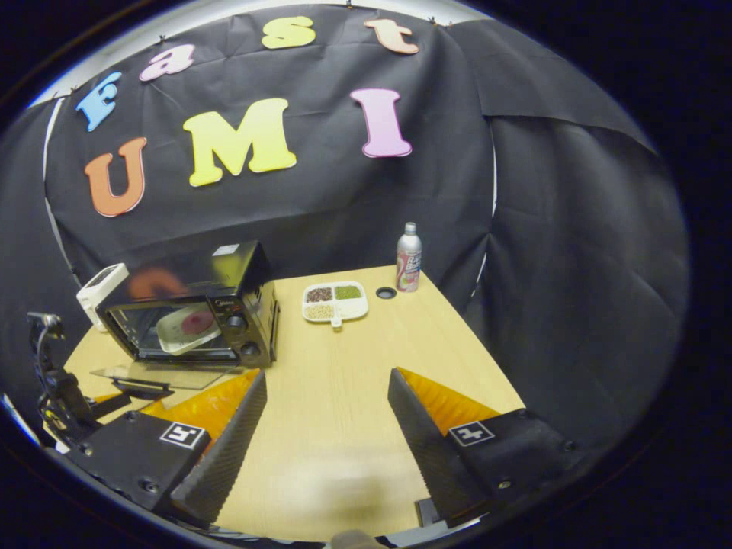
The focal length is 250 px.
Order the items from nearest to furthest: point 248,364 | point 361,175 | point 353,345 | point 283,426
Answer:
point 283,426
point 248,364
point 353,345
point 361,175

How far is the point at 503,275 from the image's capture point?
2.727ft

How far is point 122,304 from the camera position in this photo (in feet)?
0.859

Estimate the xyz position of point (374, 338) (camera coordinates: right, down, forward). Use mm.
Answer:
(19, 148, 487)

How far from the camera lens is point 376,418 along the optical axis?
316 mm

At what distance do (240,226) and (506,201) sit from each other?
917 mm

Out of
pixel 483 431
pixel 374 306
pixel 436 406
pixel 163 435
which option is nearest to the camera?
pixel 163 435

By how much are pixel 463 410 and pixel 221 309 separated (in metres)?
0.342

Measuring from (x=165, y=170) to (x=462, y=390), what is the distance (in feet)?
3.283

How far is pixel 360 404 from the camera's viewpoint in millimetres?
340

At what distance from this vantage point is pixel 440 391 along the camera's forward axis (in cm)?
11.2

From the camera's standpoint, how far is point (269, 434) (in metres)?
0.272

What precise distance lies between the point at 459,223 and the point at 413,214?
0.634 feet

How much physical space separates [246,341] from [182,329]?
0.141 metres

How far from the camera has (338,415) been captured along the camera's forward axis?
31.8 cm

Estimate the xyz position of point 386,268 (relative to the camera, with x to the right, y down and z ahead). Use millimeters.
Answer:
(68, -23, 775)

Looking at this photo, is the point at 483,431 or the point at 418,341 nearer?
the point at 483,431

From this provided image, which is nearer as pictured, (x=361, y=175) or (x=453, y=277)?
(x=361, y=175)

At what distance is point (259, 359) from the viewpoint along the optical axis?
1.231ft

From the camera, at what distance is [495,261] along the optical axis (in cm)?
86.7

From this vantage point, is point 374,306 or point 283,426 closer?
point 283,426

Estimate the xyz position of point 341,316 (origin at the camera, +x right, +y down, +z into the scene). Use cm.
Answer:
(-5.2, 10.7, 53.4)

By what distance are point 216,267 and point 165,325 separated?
17.4cm
